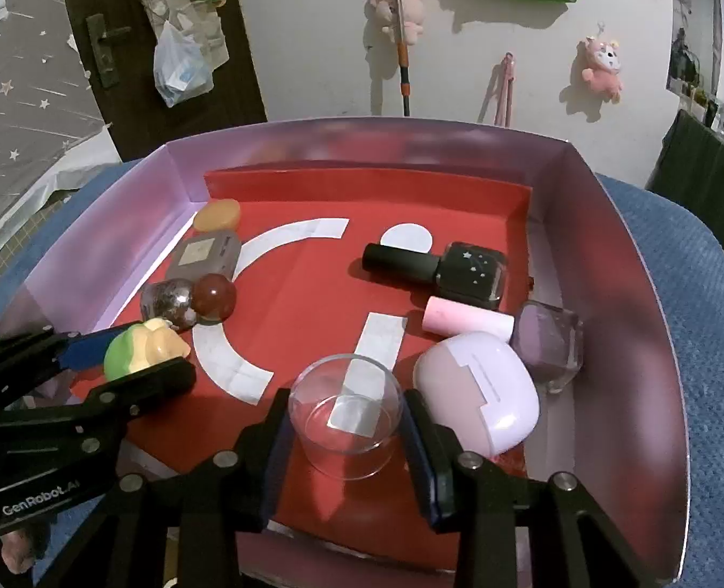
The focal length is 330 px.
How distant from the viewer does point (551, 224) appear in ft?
0.613

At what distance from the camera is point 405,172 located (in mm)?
206

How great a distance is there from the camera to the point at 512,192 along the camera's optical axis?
190 mm

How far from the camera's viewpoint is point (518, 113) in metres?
1.053

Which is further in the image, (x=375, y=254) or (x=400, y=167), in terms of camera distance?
(x=400, y=167)

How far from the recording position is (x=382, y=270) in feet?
0.590

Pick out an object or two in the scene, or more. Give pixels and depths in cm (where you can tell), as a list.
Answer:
- black polish bottle (439,268): 16.1 cm
- lilac polish bottle (549,343): 12.7 cm
- glass cup (347,415)
- lilac earbud case (477,391): 10.9 cm

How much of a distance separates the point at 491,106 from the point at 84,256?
53.32 inches

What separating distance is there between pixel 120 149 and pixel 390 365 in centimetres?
99.5

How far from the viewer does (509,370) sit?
4.48 inches

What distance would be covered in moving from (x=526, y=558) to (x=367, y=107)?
147.6cm

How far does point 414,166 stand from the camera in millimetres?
206

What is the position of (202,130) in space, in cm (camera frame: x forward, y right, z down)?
(101.0, -58.3, -62.0)

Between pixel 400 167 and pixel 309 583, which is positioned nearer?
pixel 309 583

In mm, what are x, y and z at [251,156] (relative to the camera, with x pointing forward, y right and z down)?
(229, -84, -108)

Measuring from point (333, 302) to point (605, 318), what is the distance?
139 mm

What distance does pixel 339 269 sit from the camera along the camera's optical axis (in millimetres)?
197
